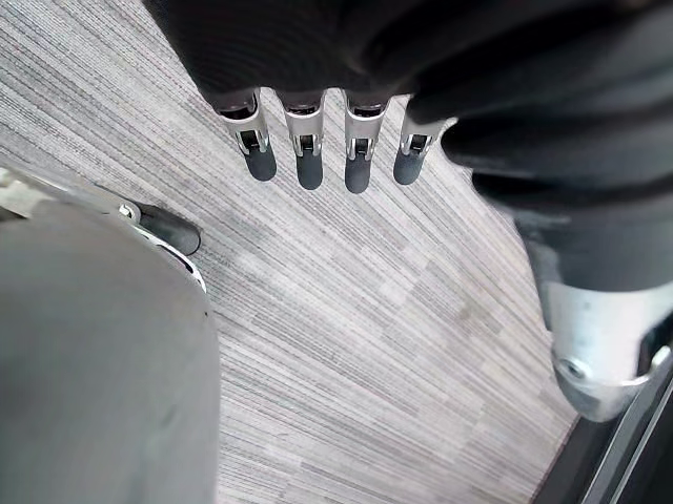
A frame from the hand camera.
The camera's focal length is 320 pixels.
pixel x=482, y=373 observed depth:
91.0 cm
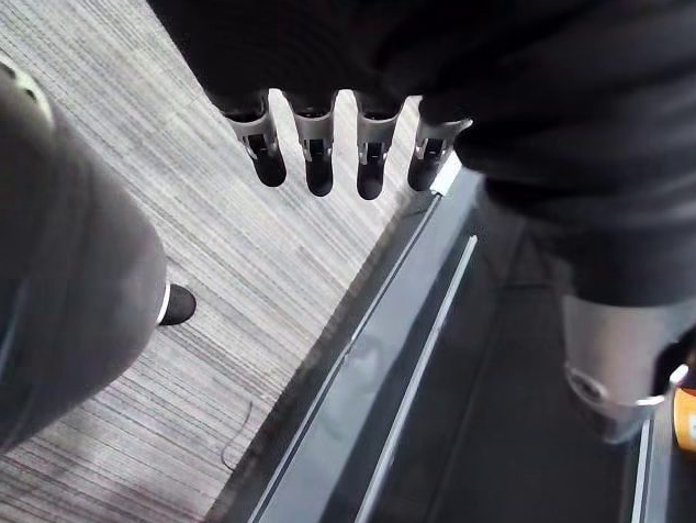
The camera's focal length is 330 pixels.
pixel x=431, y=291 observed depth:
68.1 cm
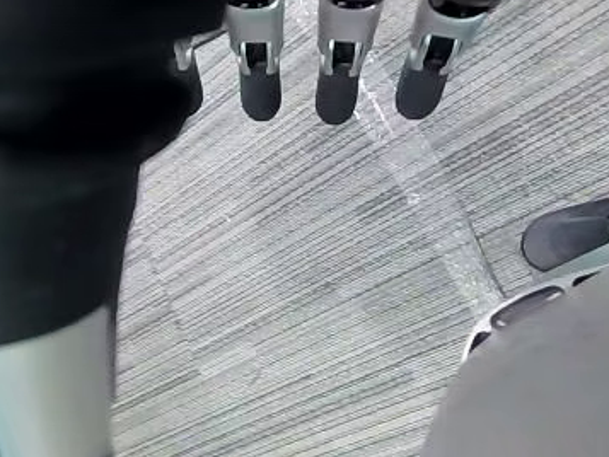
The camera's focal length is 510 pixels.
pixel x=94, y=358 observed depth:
6.8 cm
